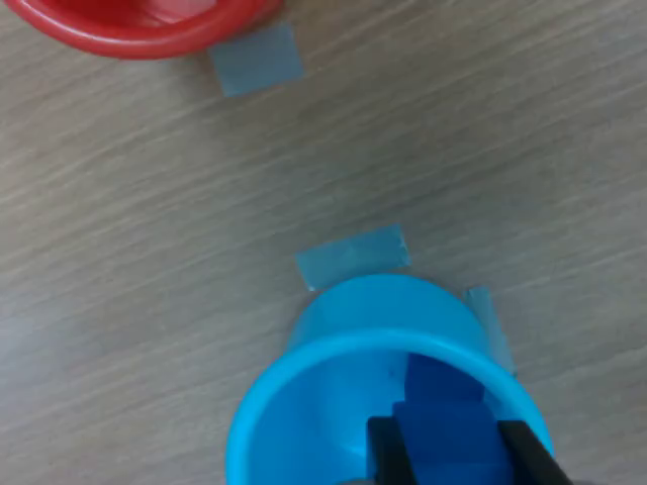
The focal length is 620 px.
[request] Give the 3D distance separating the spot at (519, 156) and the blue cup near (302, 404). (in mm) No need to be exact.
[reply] Around 128 millimetres, point to point.
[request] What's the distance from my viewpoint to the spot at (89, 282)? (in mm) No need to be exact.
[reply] Approximately 263 millimetres.
